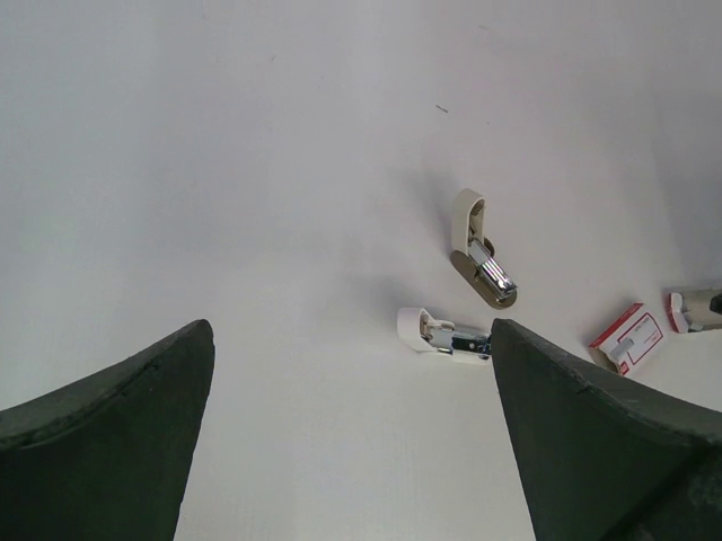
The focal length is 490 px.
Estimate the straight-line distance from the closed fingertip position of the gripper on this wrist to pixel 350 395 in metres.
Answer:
0.227

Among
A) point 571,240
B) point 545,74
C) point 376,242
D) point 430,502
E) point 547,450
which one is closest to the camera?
point 547,450

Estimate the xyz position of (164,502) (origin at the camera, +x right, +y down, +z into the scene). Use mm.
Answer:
(-45, 53, 109)

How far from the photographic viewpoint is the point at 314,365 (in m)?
0.364

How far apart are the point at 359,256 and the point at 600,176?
0.841 feet

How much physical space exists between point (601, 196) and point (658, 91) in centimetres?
15.9

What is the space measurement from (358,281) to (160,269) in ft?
0.492

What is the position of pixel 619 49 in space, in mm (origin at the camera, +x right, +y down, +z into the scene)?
(280, -240, 524)

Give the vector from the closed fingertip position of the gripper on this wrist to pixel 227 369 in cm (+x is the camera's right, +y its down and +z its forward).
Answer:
(-9.4, 5.3, 20.2)

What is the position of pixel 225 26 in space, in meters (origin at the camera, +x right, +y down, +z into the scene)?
(-0.121, -0.217, 0.432)

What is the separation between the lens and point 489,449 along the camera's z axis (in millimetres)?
373

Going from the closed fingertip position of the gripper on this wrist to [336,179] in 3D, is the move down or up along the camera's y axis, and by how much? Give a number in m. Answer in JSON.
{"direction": "up", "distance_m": 0.095}

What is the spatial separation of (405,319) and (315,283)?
8.6 centimetres

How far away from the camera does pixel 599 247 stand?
445mm

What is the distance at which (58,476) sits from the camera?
0.233ft

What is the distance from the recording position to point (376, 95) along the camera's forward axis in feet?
1.455

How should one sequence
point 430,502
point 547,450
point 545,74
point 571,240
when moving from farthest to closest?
point 545,74, point 571,240, point 430,502, point 547,450

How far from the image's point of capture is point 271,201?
394 millimetres

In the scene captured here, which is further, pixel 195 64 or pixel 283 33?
pixel 283 33

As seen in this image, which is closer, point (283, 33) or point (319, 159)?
point (319, 159)

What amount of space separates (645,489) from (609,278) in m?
0.411

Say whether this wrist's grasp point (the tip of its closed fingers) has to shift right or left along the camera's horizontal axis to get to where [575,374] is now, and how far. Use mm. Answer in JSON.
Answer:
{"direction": "right", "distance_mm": 46}

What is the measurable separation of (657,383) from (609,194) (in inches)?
7.02

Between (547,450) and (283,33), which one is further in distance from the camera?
(283,33)

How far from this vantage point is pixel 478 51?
48.3cm

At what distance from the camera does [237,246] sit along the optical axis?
1.240 feet

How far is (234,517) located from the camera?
32.5cm
